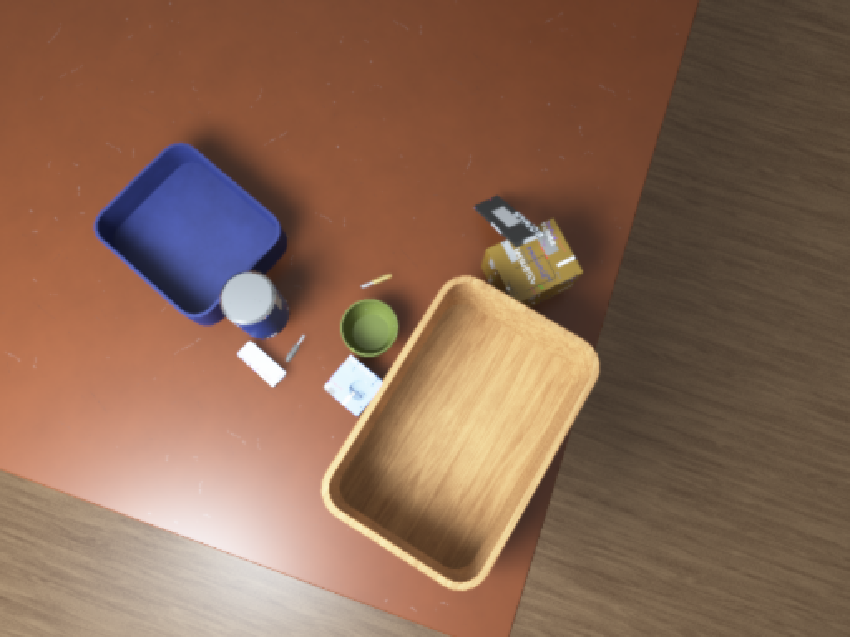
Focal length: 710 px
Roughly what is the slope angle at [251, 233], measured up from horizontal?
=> Approximately 0°
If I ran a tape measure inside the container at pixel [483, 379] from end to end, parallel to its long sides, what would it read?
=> Approximately 0.33 metres
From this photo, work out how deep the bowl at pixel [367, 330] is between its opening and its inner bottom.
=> Approximately 0.04 metres
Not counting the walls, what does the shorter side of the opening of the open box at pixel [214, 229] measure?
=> Approximately 0.18 metres
